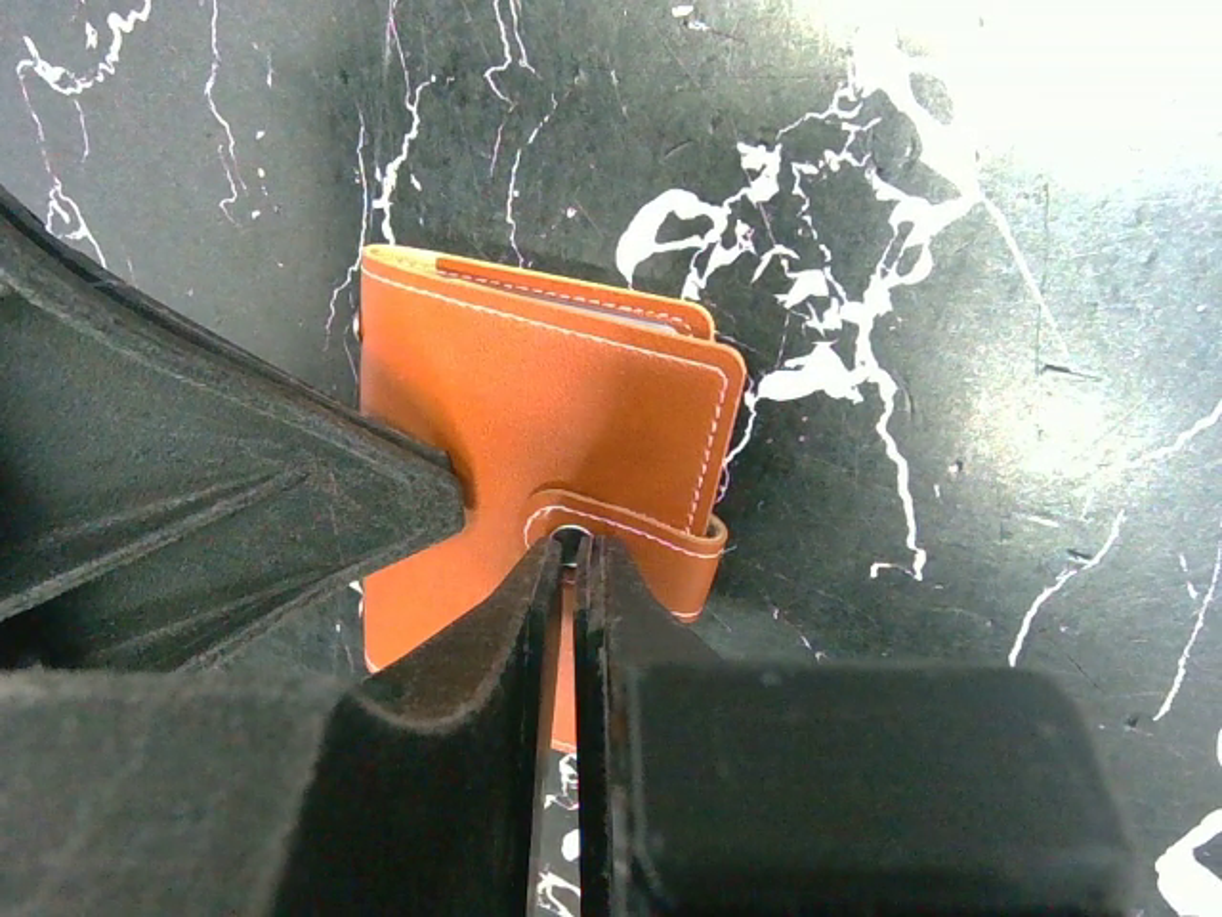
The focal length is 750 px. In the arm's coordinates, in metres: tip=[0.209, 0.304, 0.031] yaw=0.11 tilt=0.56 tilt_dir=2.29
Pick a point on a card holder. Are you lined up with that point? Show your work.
Card holder: pixel (579, 402)
Going straight down, the gripper lands at: (573, 547)
Offset right in the image ≈ 0.000 m
Offset up in the image ≈ 0.030 m
Image right, in the arm's axes = (cos(yaw), sin(yaw)) = (cos(0.11), sin(0.11)) = (0.994, 0.110)
Image up, in the arm's axes = (-sin(yaw), cos(yaw)) = (-0.110, 0.994)
Move = offset right × image right + offset up × image up = 0.000 × (0.994, 0.110) + 0.030 × (-0.110, 0.994) = (-0.003, 0.030) m
Target = tip + move = (0.209, 0.304) + (-0.003, 0.030) = (0.206, 0.334) m
Distance to move = √((-0.003)² + 0.030²) = 0.030 m
Lined up (within 0.02 m)? 0.030 ≥ 0.02, so no
